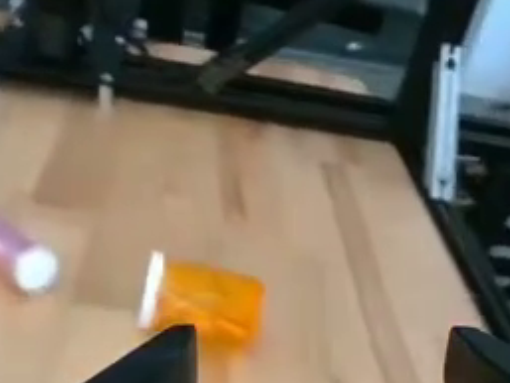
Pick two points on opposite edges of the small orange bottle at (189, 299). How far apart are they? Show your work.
Physical span ≈ 7.1 cm
Endpoints: (144, 289), (260, 317)
Apparent span = √((260 − 144)² + (317 − 289)²) = 119 px
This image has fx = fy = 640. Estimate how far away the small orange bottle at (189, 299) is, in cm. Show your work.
Distance from the camera = focal length × physical span ÷ apparent span = 640 × 7.1 ÷ 119 = 38.2 cm
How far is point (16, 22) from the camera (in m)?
0.653
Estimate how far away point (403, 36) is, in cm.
97.2
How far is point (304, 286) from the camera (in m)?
0.466
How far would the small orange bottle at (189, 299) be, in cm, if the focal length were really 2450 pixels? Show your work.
Distance from the camera = focal length × physical span ÷ apparent span = 2450 × 7.1 ÷ 119 = 146.2 cm
